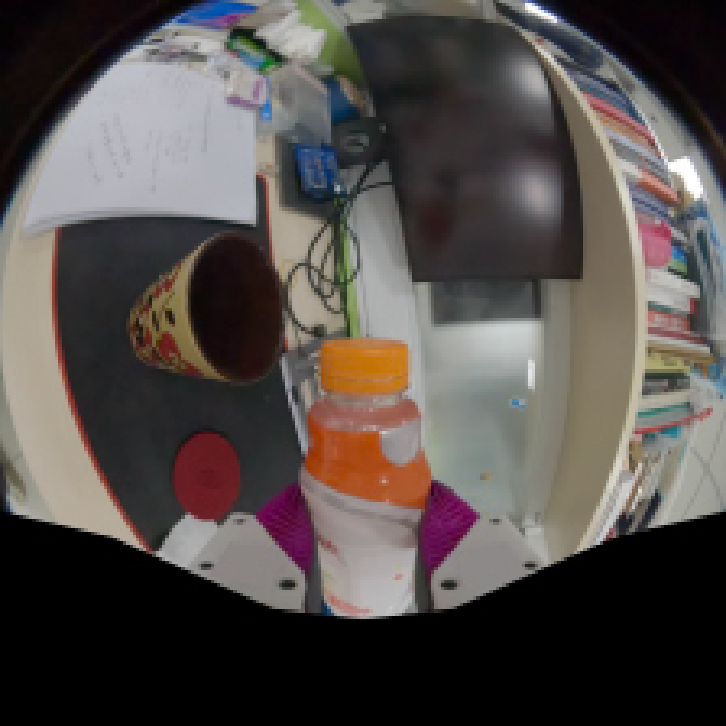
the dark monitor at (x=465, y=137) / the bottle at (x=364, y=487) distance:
47.1 centimeters
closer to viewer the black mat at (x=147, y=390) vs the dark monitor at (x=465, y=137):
the black mat
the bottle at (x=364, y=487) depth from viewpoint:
9.4 centimeters
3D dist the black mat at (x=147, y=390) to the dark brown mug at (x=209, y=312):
7.6 centimeters
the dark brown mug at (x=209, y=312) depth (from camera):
17.7 centimeters
